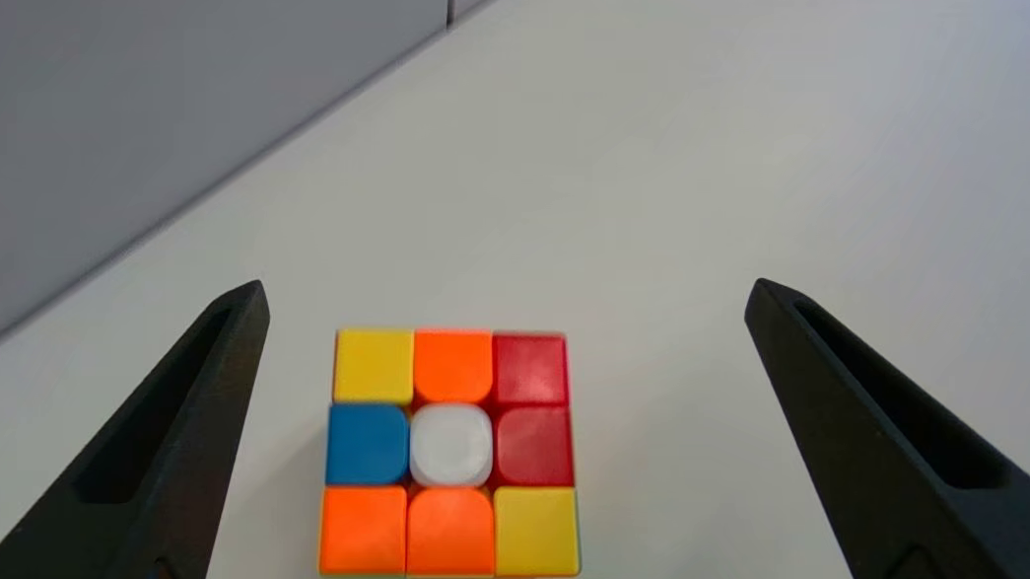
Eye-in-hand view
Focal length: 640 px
### Any idea how wide the cube is in cm? Round it. Format: JSON
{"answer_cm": 6}

